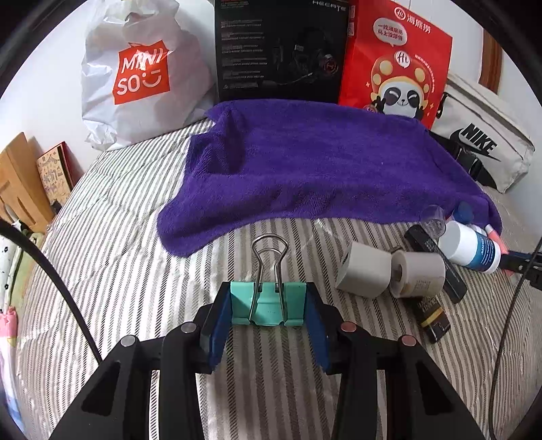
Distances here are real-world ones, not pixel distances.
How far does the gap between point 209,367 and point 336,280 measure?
9.8 cm

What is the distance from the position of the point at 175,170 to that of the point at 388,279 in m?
0.23

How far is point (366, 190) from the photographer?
0.460 ft

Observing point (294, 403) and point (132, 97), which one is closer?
point (294, 403)

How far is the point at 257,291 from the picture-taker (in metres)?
0.11

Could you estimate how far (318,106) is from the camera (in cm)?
26.5

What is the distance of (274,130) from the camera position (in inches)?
10.09

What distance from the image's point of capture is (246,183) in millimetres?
135

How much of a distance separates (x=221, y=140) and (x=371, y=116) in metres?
0.25

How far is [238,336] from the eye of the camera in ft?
0.36

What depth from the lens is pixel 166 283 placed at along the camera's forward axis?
0.13 meters

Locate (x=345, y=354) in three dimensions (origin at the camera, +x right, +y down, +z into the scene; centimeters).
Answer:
(2.9, 4.5, 6.5)

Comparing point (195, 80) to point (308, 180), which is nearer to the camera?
point (308, 180)

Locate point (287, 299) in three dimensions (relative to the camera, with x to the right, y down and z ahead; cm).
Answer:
(1.0, 3.5, 10.8)

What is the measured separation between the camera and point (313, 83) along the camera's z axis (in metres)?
0.27

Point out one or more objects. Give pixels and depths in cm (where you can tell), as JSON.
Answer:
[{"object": "mint-green binder clip", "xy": [267, 304], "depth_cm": 10.9}, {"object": "red panda bag", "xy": [397, 61]}, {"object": "black box", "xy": [280, 47]}, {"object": "Miniso bag", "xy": [142, 74]}, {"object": "striped bed cover", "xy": [119, 257], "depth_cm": 14.0}]

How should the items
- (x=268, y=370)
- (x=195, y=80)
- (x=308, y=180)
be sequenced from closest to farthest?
1. (x=268, y=370)
2. (x=308, y=180)
3. (x=195, y=80)

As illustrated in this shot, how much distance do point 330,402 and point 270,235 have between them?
0.395 ft
